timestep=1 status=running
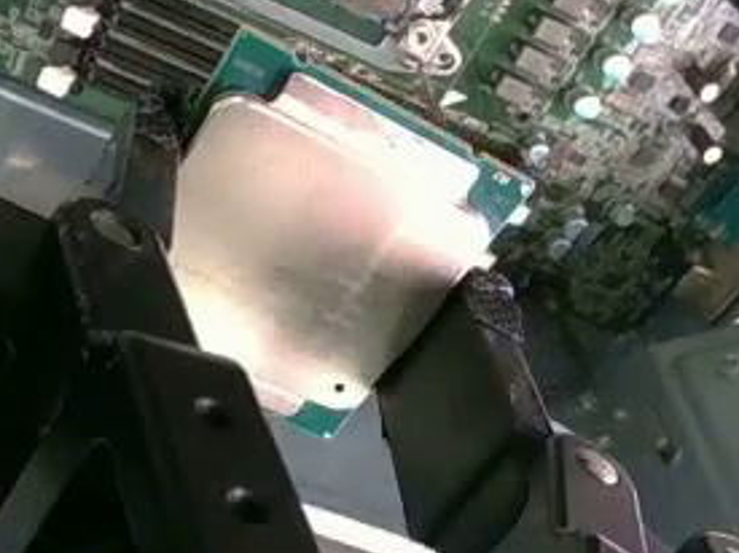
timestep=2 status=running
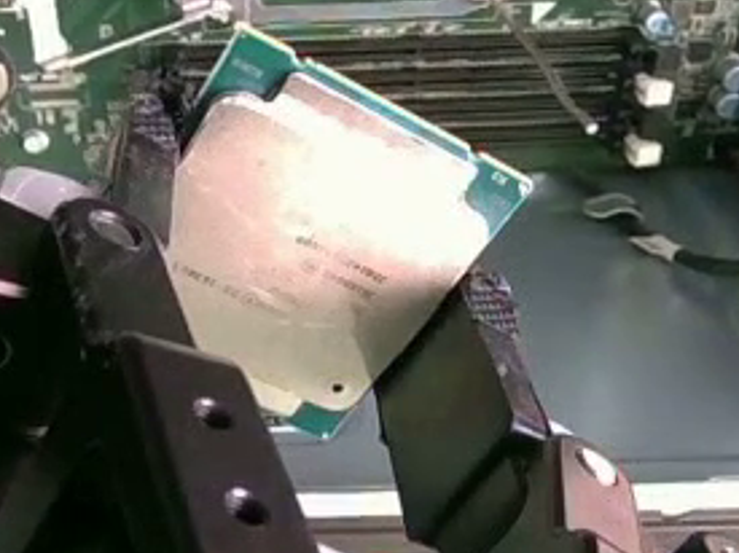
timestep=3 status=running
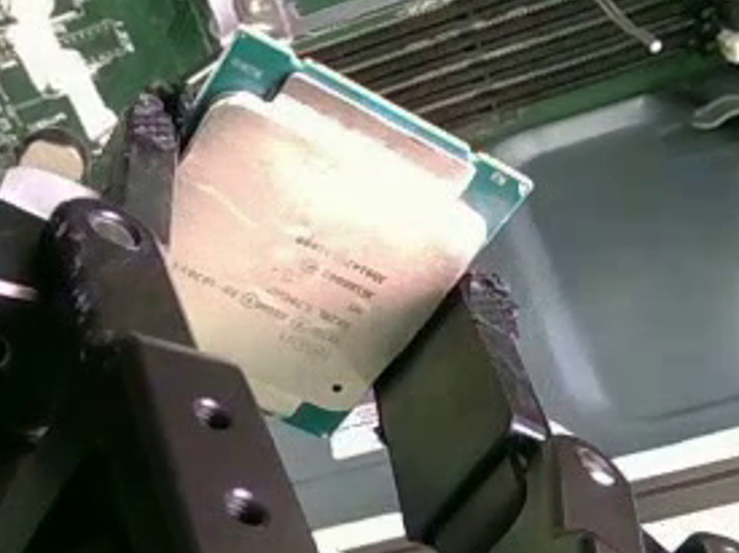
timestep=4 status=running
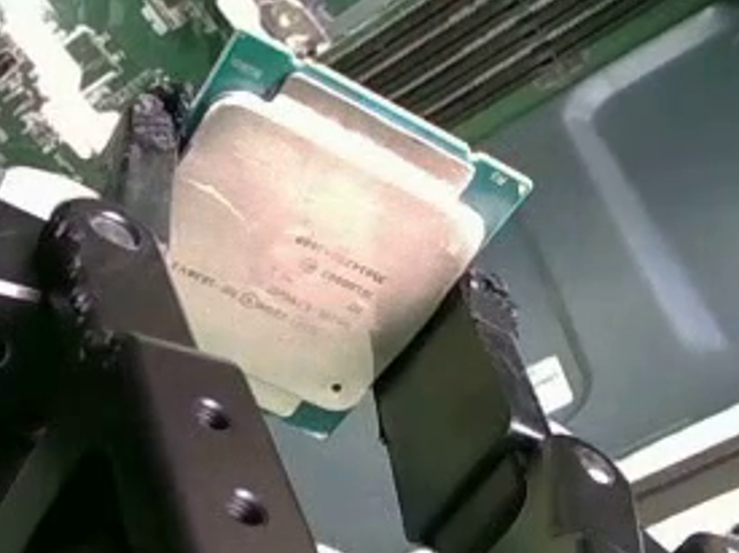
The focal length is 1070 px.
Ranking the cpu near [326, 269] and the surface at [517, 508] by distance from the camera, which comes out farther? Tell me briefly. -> The cpu near [326, 269], by depth.
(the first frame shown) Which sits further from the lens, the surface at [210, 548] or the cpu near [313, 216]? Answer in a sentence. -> I'd go with the cpu near [313, 216].
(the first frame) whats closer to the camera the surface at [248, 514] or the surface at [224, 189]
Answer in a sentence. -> The closer one is the surface at [248, 514].
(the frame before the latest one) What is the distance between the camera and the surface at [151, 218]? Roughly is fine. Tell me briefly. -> 5 in or so.
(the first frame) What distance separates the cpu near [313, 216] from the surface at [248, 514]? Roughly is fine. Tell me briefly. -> Roughly 3 in in a straight line.
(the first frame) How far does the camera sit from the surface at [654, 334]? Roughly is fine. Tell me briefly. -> Somewhere near 15 in.
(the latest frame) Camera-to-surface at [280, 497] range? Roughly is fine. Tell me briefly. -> About 3 in from the camera.
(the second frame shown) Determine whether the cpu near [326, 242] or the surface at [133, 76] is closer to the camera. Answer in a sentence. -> The cpu near [326, 242] is nearer the lens.
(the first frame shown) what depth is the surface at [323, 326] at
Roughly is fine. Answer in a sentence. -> It's roughly 6 in from the lens.
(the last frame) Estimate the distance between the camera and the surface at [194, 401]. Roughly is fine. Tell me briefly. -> Approximately 3 in.
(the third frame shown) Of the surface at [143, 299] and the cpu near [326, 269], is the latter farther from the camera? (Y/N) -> Y
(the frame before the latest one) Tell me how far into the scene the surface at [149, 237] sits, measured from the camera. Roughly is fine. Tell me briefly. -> Roughly 5 in from the viewpoint.
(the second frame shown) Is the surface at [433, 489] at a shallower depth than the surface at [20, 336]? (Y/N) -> N
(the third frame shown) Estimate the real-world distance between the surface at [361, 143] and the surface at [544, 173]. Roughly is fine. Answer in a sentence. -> It comes to 7 in.
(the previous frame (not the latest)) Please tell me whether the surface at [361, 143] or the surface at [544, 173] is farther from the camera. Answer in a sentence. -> The farther one is the surface at [544, 173].
